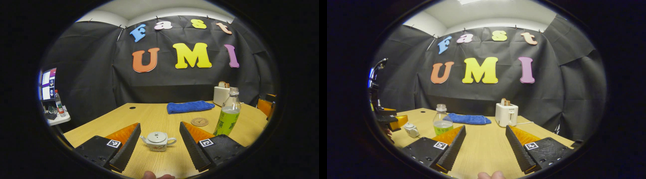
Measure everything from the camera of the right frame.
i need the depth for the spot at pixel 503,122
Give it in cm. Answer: 47.6 cm from the camera.
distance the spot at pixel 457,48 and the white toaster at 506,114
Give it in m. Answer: Roughly 1.068 m in a straight line.
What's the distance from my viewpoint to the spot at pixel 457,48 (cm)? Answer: The camera is 88.9 cm from the spot at pixel 457,48.
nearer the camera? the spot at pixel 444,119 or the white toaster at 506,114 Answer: The nearer one is the spot at pixel 444,119.
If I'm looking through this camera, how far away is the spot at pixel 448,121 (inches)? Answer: 8.0 in or so.
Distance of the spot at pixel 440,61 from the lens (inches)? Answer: Somewhere near 34.7 in.
